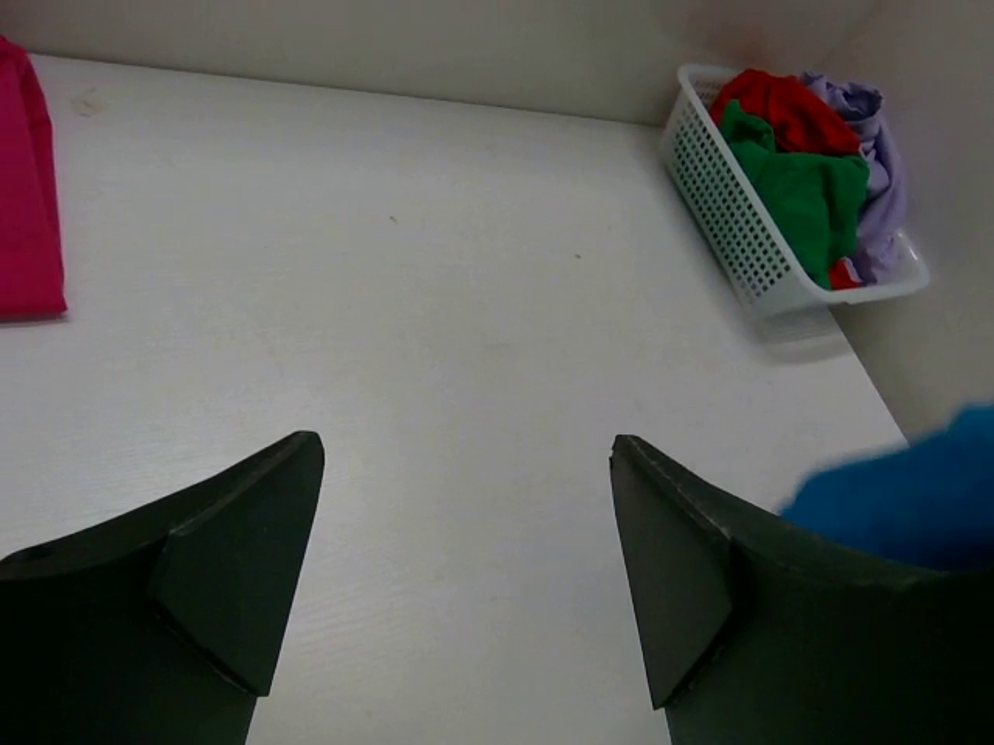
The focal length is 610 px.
**Is the cloth seen at (28, 208) positioned less than 70 cm from the arm's fingertips?**
Yes.

